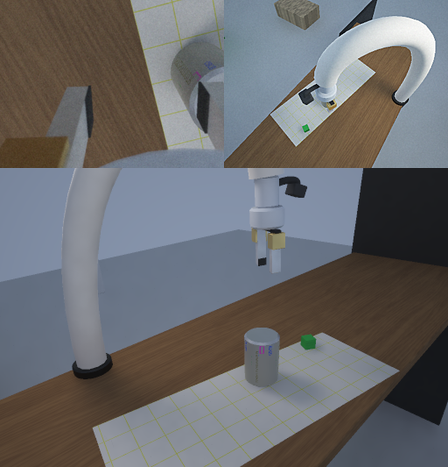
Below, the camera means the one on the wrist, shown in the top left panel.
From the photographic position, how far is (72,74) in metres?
0.39

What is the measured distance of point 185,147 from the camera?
420 millimetres

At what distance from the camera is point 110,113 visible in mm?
404

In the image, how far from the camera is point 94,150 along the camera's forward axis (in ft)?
1.39

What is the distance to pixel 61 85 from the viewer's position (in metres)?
0.39

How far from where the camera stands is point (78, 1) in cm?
35.3

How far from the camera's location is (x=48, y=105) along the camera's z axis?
401 millimetres

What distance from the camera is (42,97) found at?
0.40m
